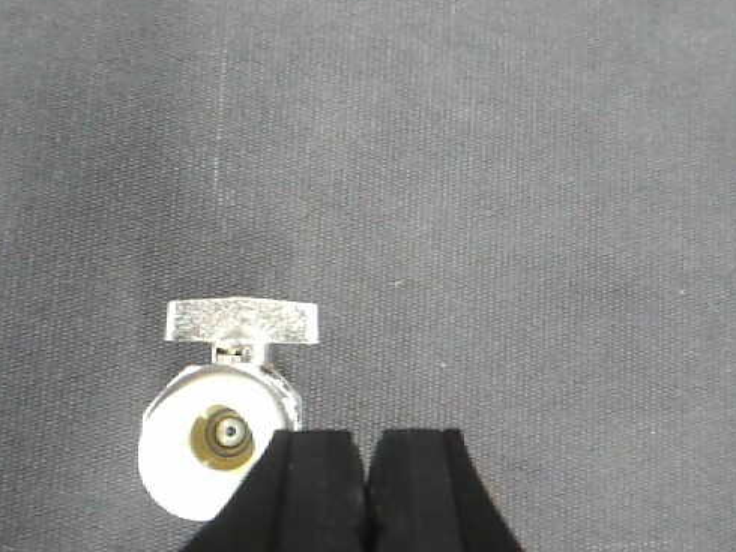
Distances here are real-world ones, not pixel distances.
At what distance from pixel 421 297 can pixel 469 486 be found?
0.195m

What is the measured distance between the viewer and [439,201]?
11.40 inches

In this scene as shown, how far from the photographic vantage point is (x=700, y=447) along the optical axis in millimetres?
288

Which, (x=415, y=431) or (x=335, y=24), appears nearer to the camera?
(x=415, y=431)

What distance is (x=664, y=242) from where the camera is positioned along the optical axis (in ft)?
0.967

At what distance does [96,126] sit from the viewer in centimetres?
28.1

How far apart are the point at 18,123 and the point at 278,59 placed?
0.101 m

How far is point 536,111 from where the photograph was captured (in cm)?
29.6

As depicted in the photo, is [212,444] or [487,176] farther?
[487,176]

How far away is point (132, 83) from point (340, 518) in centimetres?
24.0

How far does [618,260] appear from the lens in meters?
0.293

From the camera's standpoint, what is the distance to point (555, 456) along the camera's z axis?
0.284 m

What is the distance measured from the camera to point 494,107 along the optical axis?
29.5cm

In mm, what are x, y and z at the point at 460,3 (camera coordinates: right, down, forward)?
(37, -109, 297)

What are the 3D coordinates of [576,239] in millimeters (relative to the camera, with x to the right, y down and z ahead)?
(81, -14, 292)

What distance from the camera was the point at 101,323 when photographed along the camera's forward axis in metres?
0.277

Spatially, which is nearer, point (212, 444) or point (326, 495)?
point (326, 495)

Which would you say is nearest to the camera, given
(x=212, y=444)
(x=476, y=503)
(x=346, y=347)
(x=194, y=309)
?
(x=476, y=503)

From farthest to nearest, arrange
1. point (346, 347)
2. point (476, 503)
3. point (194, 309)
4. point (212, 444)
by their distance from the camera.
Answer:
point (346, 347)
point (194, 309)
point (212, 444)
point (476, 503)

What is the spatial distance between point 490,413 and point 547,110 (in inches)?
4.78

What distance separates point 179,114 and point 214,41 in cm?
3.2

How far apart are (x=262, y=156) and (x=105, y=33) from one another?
0.249 ft

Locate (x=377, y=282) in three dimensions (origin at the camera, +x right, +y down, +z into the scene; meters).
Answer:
(0.004, 0.003, 0.285)
